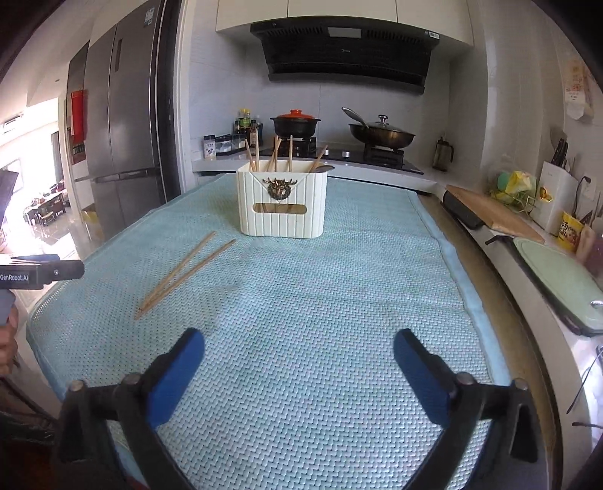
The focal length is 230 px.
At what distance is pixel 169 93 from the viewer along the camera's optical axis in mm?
676

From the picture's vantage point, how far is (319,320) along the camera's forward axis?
0.27 m

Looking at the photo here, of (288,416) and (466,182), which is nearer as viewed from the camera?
(288,416)

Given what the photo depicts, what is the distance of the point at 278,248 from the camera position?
398 millimetres

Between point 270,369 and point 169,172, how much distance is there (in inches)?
40.37

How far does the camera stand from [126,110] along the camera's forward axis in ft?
2.48

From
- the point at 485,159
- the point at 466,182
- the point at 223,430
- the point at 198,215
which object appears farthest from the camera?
the point at 466,182

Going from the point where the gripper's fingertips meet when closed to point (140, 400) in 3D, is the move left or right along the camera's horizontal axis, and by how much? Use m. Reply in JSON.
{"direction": "left", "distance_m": 0.052}

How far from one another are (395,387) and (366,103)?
1.41 m

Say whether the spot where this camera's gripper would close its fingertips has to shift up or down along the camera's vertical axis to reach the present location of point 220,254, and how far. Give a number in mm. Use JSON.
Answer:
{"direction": "up", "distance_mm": 47}

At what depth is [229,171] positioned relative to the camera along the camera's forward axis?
922 millimetres

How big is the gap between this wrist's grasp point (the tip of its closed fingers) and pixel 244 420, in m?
0.12

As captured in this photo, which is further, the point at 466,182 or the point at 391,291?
the point at 466,182

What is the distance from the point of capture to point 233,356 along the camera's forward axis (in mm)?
223

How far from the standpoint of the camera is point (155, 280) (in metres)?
0.32

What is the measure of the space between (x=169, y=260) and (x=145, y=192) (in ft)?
3.03

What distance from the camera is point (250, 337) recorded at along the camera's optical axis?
0.809 feet

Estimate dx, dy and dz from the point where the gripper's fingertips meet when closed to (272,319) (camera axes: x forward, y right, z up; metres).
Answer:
(0.143, -0.031, -0.033)

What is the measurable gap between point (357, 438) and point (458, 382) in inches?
5.65

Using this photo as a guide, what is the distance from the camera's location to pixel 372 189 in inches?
28.88

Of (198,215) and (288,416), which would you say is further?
(198,215)

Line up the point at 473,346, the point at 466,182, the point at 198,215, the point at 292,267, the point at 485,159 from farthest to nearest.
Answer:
the point at 466,182 > the point at 485,159 > the point at 198,215 > the point at 292,267 > the point at 473,346

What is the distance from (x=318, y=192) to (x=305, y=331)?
0.24 m

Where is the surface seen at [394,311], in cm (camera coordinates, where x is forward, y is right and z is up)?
(27.9, 12.5, -6.6)

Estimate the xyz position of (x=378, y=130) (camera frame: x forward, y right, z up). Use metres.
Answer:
(0.830, 0.341, 0.556)

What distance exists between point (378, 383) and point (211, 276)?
0.893 feet

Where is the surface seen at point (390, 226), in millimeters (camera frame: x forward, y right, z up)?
(506, 216, 80)
